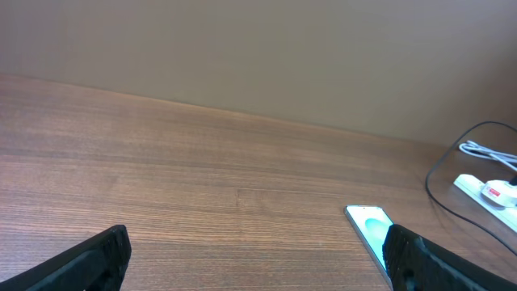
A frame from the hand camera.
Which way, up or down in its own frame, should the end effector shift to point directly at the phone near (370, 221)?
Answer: Go down.
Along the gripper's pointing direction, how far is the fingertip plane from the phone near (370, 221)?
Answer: About 8.9 in.
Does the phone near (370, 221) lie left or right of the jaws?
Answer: Right, I think.
